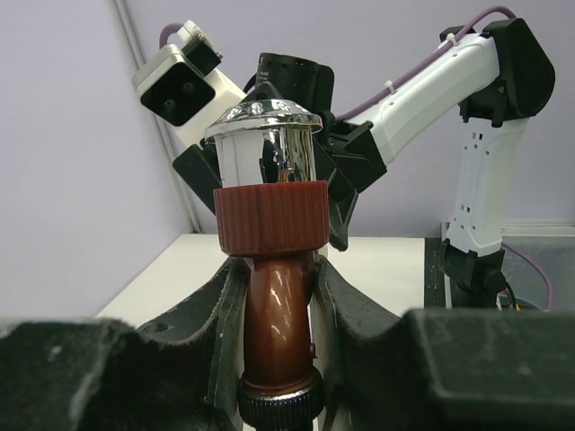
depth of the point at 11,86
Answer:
62.4 cm.
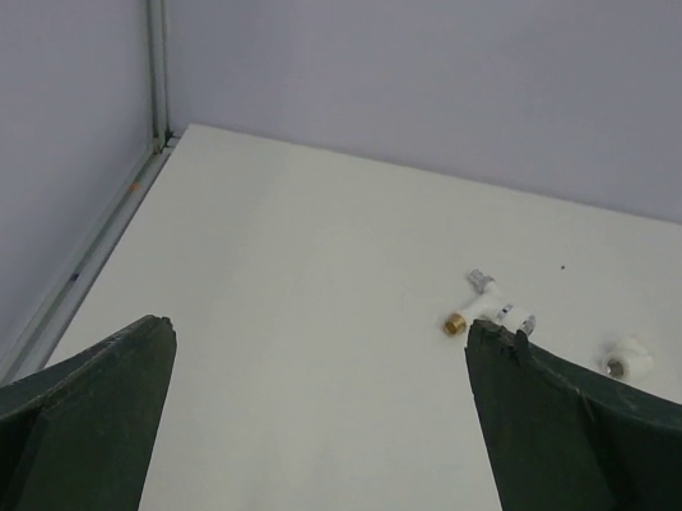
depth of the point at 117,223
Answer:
63.9 cm.
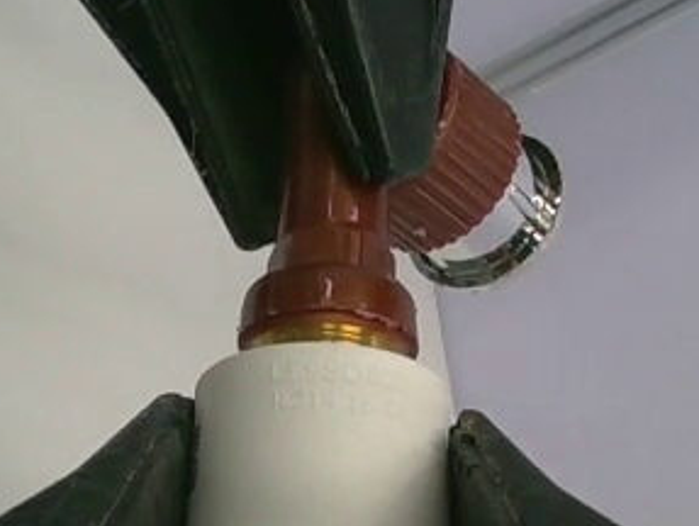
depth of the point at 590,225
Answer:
80.5 cm.
